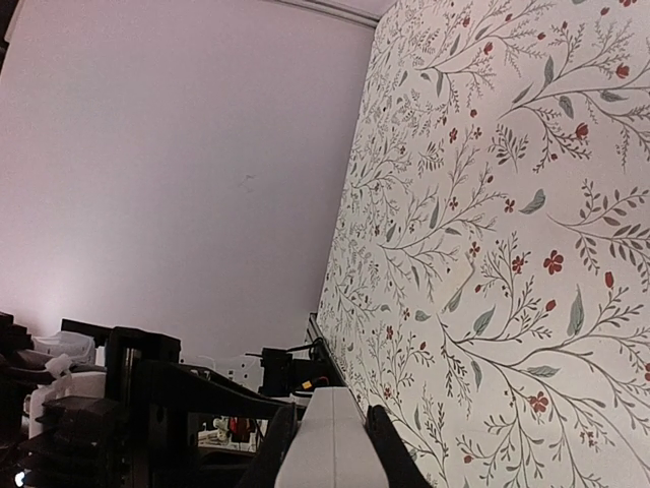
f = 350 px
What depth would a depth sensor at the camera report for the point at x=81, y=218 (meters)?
0.664

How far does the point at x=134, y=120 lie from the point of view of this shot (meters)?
0.658

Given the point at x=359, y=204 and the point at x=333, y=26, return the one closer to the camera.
point at x=359, y=204

